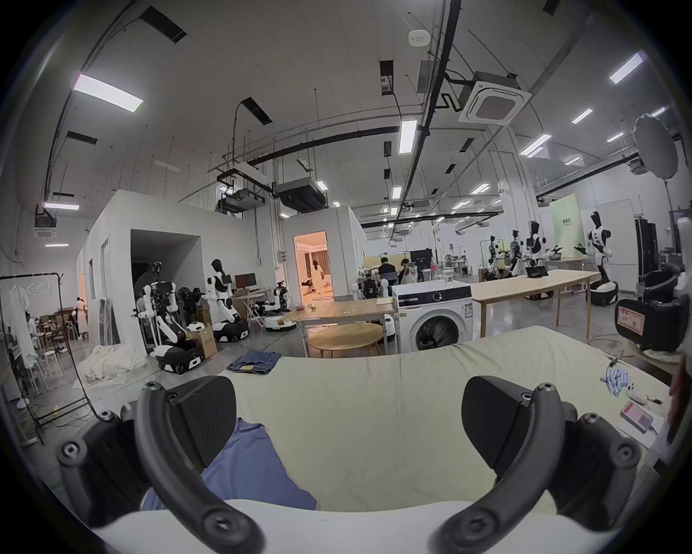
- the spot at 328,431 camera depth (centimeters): 53.4
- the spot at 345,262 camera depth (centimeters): 649.6
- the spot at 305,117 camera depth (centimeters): 429.5
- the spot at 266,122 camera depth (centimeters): 423.7
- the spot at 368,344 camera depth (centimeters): 165.1
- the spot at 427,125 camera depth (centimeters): 311.8
